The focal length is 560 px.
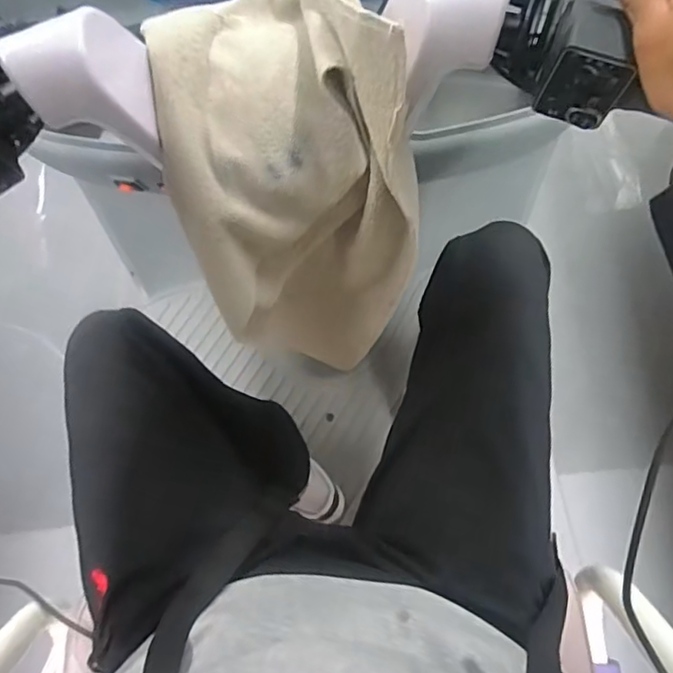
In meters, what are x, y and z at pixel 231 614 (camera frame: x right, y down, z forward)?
(-0.072, 0.190, 0.387)

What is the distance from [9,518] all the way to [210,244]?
131.6 centimetres

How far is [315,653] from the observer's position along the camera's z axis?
0.32 m

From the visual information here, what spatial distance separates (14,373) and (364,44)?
145.0cm

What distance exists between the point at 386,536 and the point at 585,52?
37.5cm

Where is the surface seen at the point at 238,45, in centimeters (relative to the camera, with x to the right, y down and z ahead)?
(-7.2, -21.3, 40.9)

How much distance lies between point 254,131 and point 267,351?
69.0 cm

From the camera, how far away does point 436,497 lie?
466mm

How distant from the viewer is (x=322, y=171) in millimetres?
401

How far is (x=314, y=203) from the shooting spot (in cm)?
41.1

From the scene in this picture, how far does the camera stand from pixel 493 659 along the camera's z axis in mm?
377

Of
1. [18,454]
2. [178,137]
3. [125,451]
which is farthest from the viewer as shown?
[18,454]

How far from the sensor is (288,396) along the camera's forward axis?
3.418ft

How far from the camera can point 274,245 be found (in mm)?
428

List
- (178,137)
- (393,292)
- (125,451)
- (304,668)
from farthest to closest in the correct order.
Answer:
(125,451), (393,292), (178,137), (304,668)

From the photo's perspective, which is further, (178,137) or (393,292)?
(393,292)

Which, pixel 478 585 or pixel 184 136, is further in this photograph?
pixel 478 585

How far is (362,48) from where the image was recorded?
325mm

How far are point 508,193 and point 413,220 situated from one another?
62.9 centimetres

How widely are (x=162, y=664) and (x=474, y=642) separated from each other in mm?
215

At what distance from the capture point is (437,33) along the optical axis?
322mm

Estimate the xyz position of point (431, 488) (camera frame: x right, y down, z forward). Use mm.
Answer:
(79, 127, 472)

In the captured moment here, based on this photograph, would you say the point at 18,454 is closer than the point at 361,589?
No
